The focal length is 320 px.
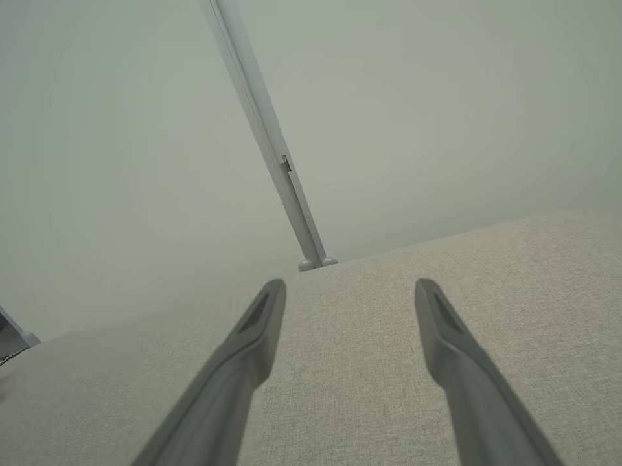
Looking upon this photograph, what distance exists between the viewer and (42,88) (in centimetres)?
74.4

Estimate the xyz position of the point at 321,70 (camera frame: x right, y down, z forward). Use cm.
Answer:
(2.0, -31.0, 63.7)

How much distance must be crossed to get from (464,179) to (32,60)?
939 mm

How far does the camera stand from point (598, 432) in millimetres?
165

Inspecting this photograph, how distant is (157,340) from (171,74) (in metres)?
0.531

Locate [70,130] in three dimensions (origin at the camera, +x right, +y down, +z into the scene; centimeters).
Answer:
(-53.5, -22.7, 77.4)

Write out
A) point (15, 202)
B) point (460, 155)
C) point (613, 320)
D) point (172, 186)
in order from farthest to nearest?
point (15, 202) > point (172, 186) > point (460, 155) > point (613, 320)

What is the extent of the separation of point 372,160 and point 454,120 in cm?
17.9

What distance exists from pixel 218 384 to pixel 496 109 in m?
0.718

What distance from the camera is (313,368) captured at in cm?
28.8

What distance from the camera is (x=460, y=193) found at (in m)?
0.687

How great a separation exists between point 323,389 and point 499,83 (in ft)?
2.082

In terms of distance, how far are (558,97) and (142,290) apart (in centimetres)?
110.0

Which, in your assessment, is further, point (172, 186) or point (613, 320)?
point (172, 186)

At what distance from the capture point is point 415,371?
0.812ft

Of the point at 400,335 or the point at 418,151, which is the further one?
the point at 418,151

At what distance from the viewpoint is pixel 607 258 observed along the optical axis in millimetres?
299

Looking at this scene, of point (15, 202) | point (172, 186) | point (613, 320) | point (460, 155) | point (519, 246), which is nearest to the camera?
point (613, 320)

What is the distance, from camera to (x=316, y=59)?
630mm

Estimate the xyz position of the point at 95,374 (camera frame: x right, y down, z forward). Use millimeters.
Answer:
(-274, 180, 416)

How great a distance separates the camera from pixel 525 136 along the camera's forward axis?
61.8 cm

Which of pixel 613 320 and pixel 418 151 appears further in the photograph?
pixel 418 151

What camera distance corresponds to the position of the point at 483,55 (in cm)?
57.8
